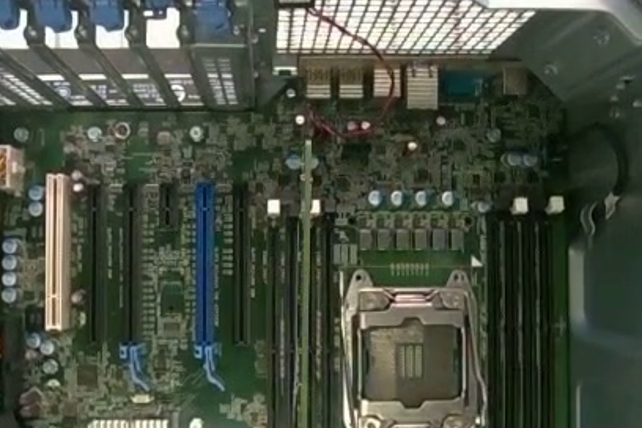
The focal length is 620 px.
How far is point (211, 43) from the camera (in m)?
0.246
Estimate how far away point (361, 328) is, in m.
0.346
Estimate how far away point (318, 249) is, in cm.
35.2
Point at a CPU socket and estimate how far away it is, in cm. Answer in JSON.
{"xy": [414, 383], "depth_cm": 35.0}
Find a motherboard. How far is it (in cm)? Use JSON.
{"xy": [320, 269], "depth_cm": 35.2}
